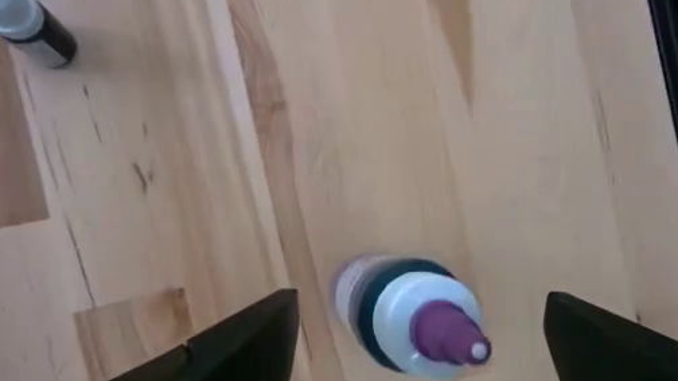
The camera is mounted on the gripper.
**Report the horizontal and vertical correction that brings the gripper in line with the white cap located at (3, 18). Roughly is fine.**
Left 141 millimeters; up 75 millimeters

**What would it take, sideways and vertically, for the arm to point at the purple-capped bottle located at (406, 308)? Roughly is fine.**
Left 6 millimeters; up 1 millimeter

